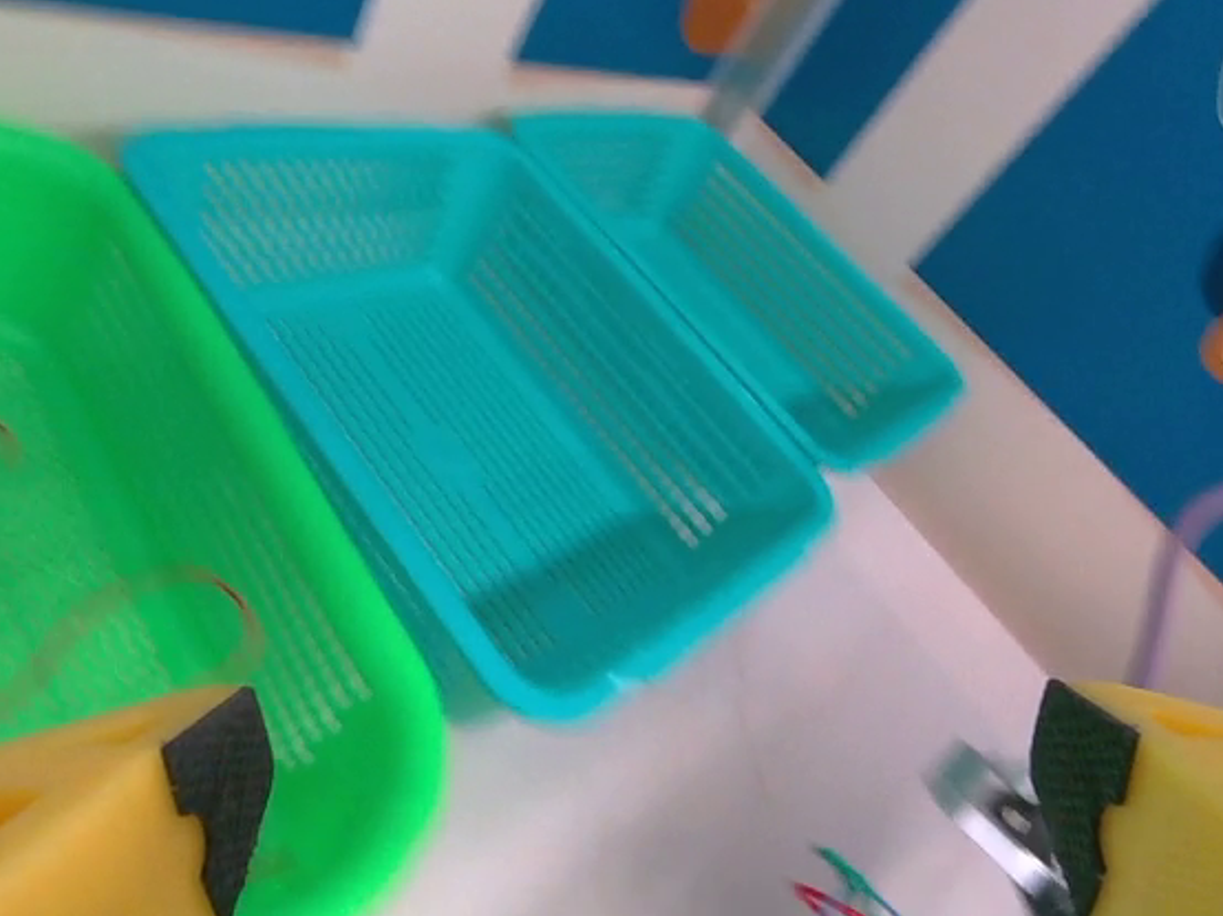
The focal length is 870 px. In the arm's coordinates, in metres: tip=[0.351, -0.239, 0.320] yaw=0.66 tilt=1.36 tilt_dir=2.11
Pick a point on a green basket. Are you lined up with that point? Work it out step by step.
Green basket: at (113, 449)
Going straight down, the gripper lands: below the image
Gap right in the image ≈ -0.125 m
Gap up in the image ≈ 0.238 m
Image right, in the arm's axes = (cos(yaw), sin(yaw)) = (cos(0.66), sin(0.66)) = (0.790, 0.613)
Image up, in the arm's axes = (-sin(yaw), cos(yaw)) = (-0.613, 0.790)
Move = gap right · image right + gap up · image up = -0.125 · (0.790, 0.613) + 0.238 · (-0.613, 0.790) = (-0.245, 0.111) m
New position = tip + move = (0.351, -0.239) + (-0.245, 0.111) = (0.106, -0.128) m
Distance to move = √((-0.245)² + 0.111²) = 0.269 m
Lined up (within 0.02 m)? 0.269 ≥ 0.02, so no
